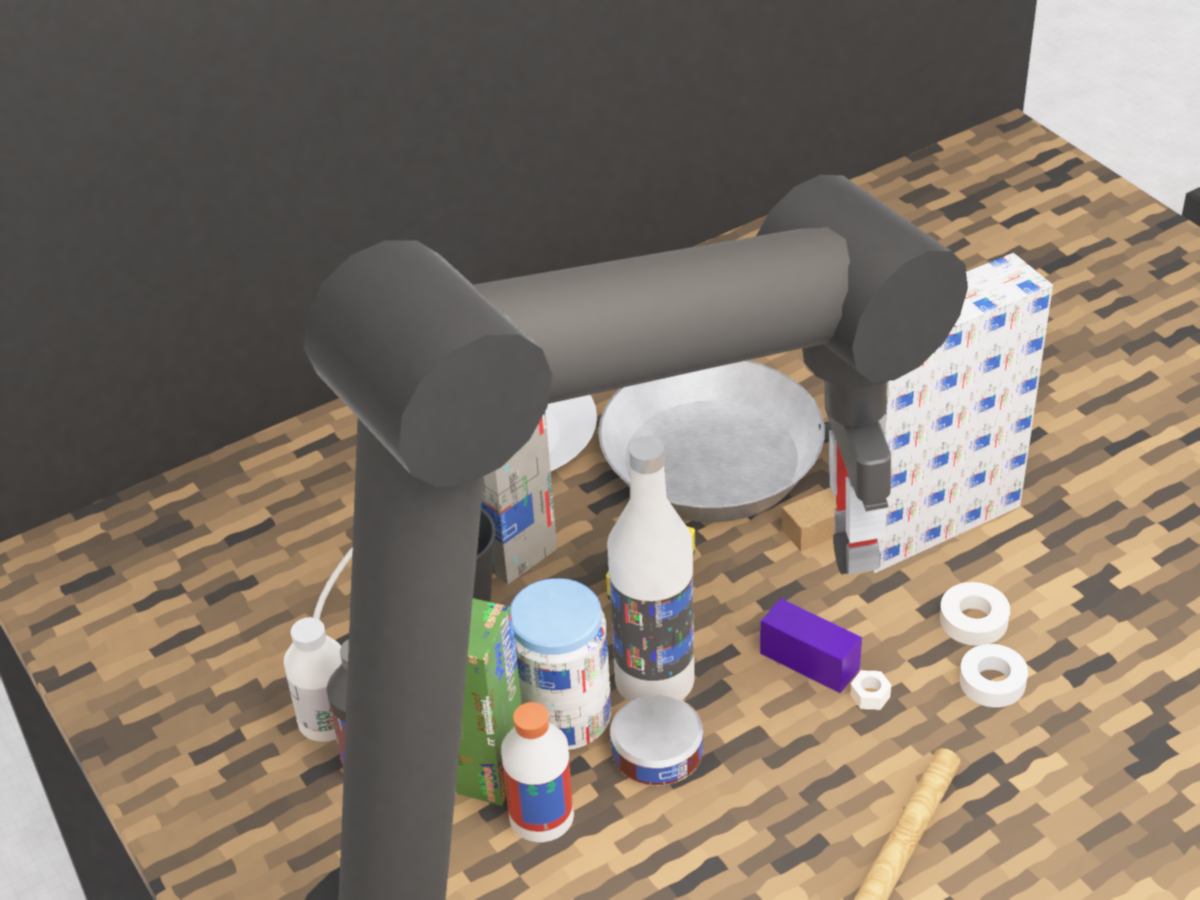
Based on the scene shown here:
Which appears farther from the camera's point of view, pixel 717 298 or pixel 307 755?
pixel 307 755

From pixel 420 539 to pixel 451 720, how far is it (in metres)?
0.17

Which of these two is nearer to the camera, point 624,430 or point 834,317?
point 834,317

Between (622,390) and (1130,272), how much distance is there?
650mm

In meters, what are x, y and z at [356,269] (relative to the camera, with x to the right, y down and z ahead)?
(-0.147, -0.109, 1.160)

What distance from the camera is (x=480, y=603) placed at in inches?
65.37

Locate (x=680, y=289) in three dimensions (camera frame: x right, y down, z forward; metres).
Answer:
(0.052, -0.103, 1.240)

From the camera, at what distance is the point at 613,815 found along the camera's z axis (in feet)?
5.70

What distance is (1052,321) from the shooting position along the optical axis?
2.23 meters

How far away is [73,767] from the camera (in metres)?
2.28

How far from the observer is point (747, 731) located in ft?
5.91

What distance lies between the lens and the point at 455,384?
1.11 metres

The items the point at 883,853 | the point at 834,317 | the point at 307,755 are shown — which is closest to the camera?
the point at 834,317

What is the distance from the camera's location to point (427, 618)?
1.25 metres

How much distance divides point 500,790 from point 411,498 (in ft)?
2.02

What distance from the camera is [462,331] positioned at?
1.11 metres

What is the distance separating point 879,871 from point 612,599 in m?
0.34

